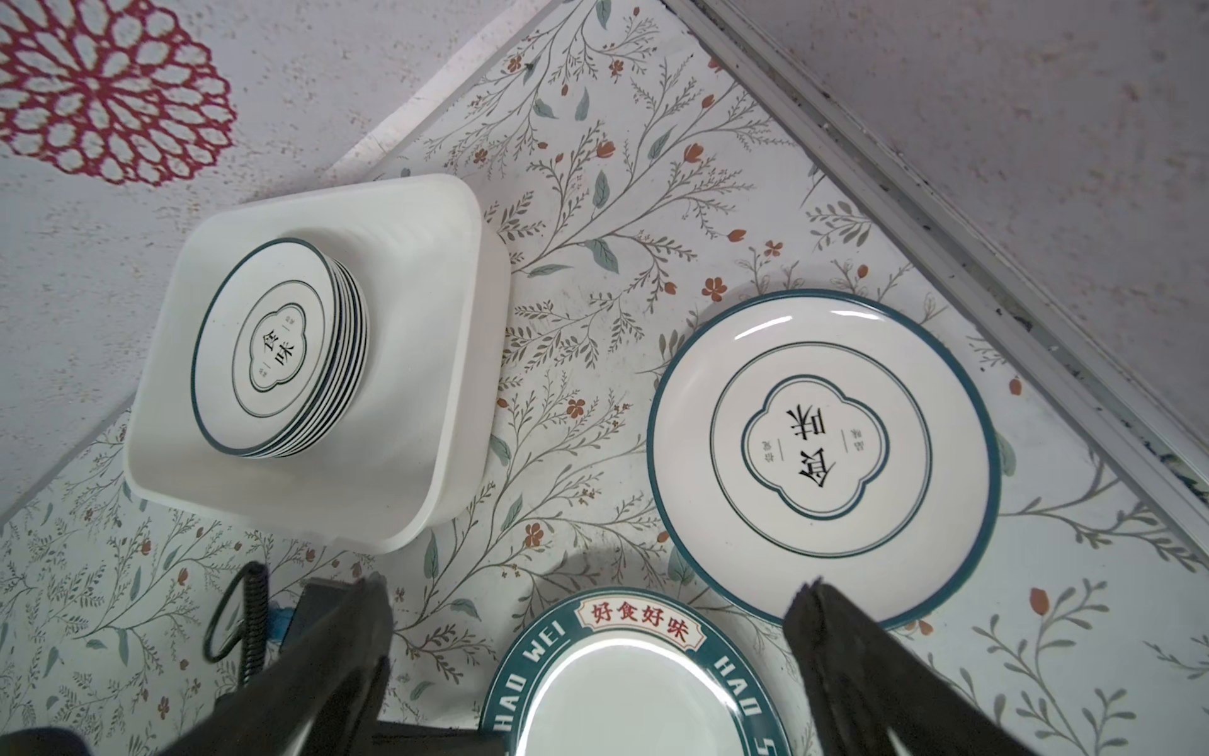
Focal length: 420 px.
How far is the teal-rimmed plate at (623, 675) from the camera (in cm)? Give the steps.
True span ≈ 15.9 cm
Edges: (497, 671), (753, 671)
Span in pixels = 753 - 497 = 256 px
Depth = focal length * true span / span in pixels = 420 * 15.9 / 256 = 26.1 cm
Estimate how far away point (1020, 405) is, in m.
0.23
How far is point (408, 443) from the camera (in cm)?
35.7
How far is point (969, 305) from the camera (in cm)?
25.5
